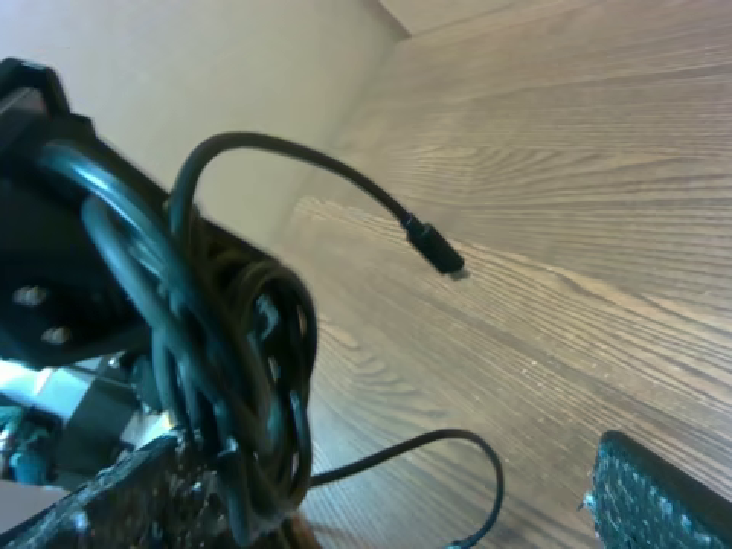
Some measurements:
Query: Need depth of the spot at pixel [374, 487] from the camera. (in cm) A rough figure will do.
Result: 48 cm
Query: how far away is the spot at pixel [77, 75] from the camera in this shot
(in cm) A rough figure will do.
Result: 81 cm
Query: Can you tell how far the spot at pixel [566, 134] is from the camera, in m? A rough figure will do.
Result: 0.50 m
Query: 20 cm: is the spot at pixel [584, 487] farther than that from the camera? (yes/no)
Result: yes
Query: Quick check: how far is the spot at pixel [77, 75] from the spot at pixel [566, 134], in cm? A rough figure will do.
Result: 75 cm
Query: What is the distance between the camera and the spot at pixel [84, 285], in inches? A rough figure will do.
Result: 6 in
